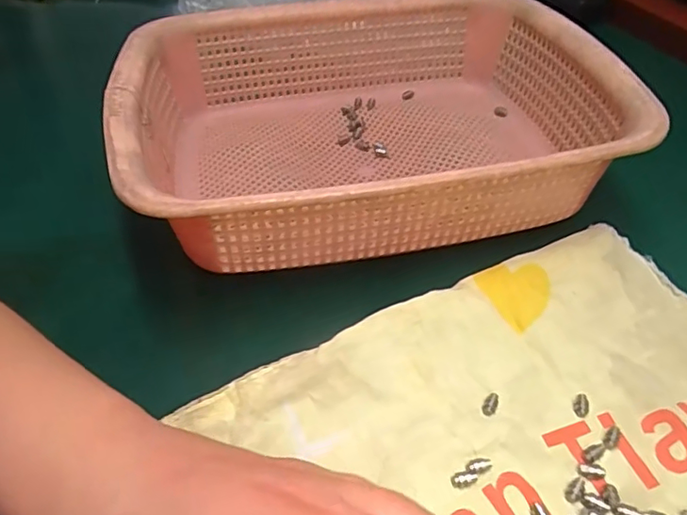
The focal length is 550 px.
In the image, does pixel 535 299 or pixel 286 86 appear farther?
pixel 286 86

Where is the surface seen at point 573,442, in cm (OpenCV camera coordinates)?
(10.1, 8.1, 24.5)

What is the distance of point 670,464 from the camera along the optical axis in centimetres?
23.9

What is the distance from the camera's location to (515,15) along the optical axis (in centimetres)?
40.1

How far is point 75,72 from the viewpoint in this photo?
830mm

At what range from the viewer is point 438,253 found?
320mm

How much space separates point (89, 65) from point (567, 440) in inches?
32.38

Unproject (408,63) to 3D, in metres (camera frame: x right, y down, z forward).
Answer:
(0.051, -0.153, 0.432)

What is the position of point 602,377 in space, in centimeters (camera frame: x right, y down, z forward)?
(12.4, 5.7, 26.6)

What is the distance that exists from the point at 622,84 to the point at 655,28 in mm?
249

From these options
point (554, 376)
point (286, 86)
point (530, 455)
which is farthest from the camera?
point (286, 86)

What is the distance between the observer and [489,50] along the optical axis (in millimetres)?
430

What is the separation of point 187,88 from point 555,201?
269mm

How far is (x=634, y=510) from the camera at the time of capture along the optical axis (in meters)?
0.224

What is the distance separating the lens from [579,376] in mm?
266

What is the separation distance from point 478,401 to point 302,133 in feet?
0.794

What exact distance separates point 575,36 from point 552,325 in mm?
194

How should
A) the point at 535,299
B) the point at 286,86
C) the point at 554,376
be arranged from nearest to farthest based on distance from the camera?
the point at 554,376, the point at 535,299, the point at 286,86

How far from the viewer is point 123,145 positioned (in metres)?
0.271

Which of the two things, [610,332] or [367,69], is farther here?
[367,69]

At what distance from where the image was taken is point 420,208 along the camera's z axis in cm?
28.1

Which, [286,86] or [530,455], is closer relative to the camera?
[530,455]

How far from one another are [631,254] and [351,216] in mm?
164
